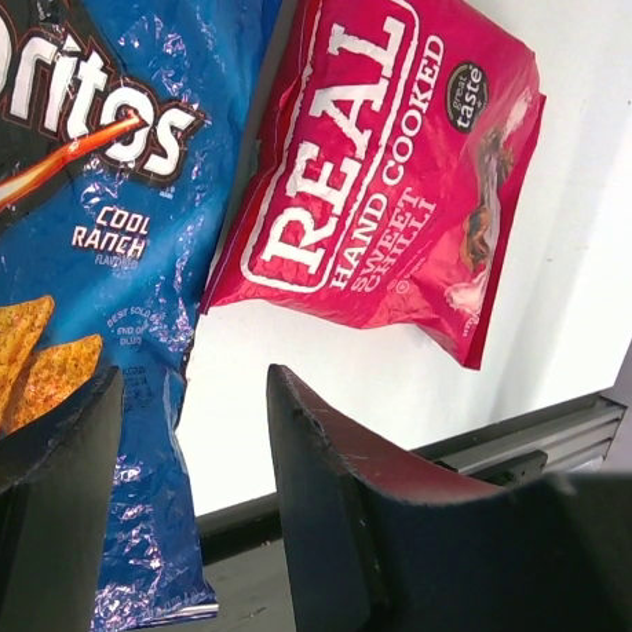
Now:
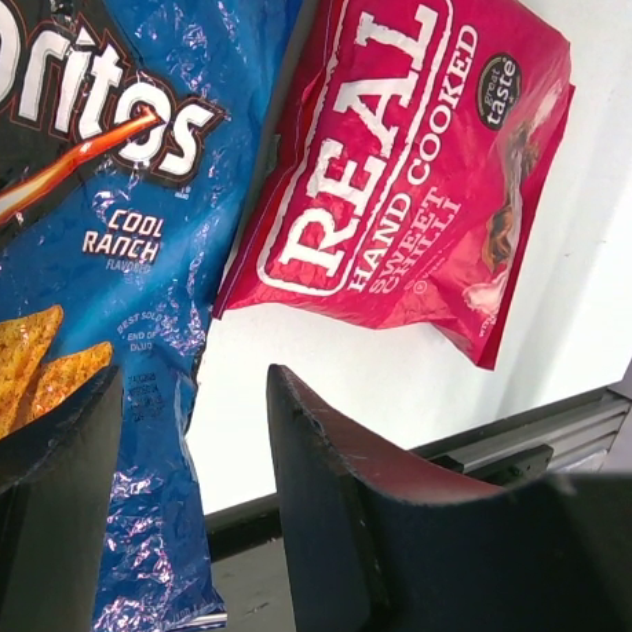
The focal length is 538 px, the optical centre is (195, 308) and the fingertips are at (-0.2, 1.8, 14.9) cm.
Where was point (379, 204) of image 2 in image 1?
[356, 204]
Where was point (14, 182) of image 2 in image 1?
[6, 175]
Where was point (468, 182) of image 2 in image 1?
[442, 183]
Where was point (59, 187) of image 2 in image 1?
[49, 183]
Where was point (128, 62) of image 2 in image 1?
[112, 68]
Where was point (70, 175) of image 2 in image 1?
[59, 172]
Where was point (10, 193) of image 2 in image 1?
[2, 186]
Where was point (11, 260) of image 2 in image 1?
[4, 250]
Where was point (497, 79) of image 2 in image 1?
[465, 85]
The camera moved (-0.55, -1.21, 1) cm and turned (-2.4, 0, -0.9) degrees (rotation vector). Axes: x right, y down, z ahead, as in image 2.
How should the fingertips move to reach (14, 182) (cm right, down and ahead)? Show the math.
Match in image 1: (6, 175)
Lens distortion: small
Without the rotation = (6, 175) rotated by (2.4, 0, 0.9) degrees = (6, 148)
Disparity in y = 148 - 182 = -34 px
Pixels from centre = 148 - 308 = -160 px
Depth = (focal length · move down - pixels from centre · move ahead) / disparity = (538 · (-1.21) - (-160) · 1) / (-34) = (-650.98 - (-160)) / (-34) = -490.98 / (-34) = 14.4 cm
Right of the camera = (x - centre x) · depth / focal length = (14 - 195) · 14.4 / 538 = -4.8 cm
Down from the camera = (y - centre y) · depth / focal length = (182 - 308) · 14.4 / 538 = -3.4 cm
From the fingertips = (right, down, depth) - fingertips = (-4.8, -3.4, 14.4) - (-0.2, 1.8, 14.9) = (-4.6, -5.2, -0.5) cm
Between the fingers? no
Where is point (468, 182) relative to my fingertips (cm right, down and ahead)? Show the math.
Match in image 1: (442, 183)
Lens distortion: small
Without the rotation = (442, 183) rotated by (2.4, 0, 0.9) degrees = (447, 163)
Disparity in x = 447 - 468 = -21 px
Pixels from centre = 447 - 195 = 252 px
Depth = (focal length · move right - pixels from centre · move ahead) / disparity = (538 · (-0.55) - 252 · 1) / (-21) = (-295.9 - 252) / (-21) = -547.9 / (-21) = 26.1 cm
Right of the camera ≈ 13.4 cm
Down from the camera ≈ -6.1 cm
From the fingertips = (right, down, depth) - fingertips = (13.4, -6.1, 26.1) - (-0.2, 1.8, 14.9) = (13.6, -7.9, 11.2) cm
Between the fingers? no
